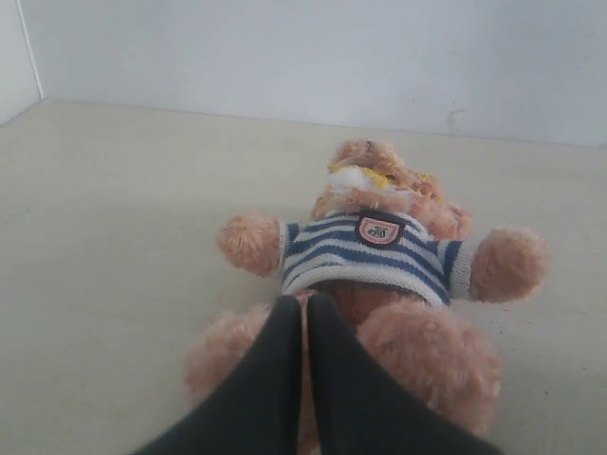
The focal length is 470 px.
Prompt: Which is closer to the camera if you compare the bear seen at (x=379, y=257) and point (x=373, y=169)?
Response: bear seen at (x=379, y=257)

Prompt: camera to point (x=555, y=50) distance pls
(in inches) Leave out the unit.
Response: 23

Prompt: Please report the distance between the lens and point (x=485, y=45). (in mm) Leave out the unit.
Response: 581

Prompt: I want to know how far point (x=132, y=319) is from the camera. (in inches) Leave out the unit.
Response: 14

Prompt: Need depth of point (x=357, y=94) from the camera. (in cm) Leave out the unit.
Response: 64

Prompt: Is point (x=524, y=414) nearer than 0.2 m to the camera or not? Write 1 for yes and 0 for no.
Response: 0

